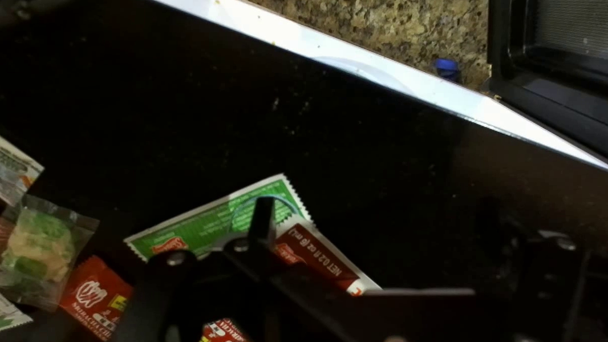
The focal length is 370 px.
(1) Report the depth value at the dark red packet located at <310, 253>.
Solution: About 19.9 centimetres.
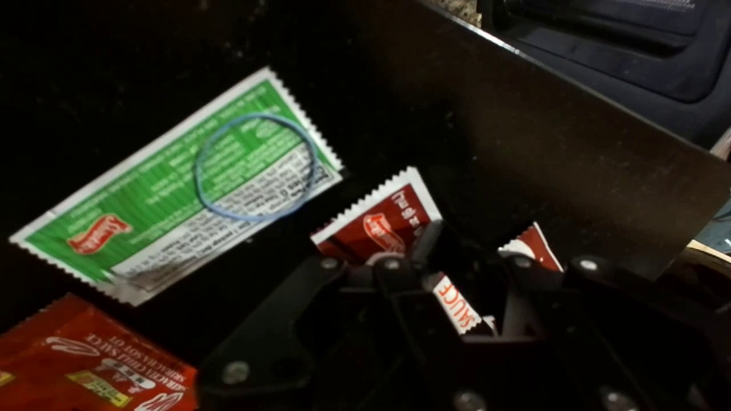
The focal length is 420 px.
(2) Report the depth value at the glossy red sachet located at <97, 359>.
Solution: About 15.6 centimetres.
